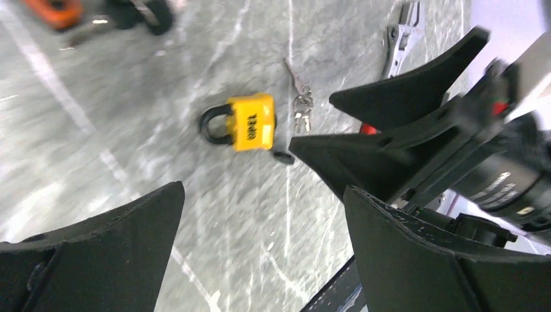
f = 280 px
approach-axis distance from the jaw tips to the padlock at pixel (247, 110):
10 centimetres
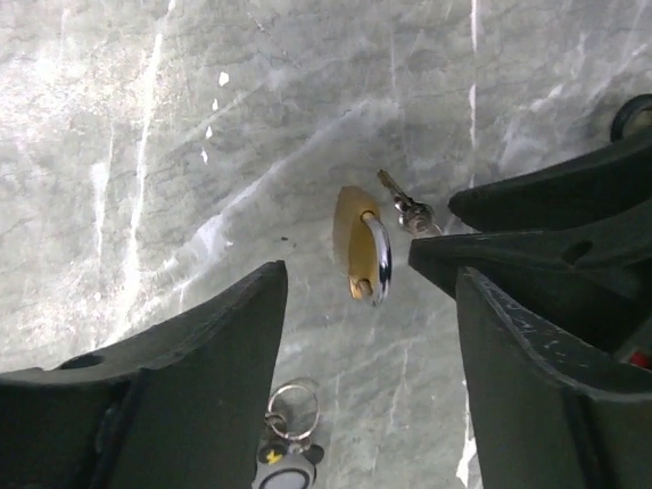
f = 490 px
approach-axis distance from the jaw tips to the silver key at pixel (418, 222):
5 centimetres
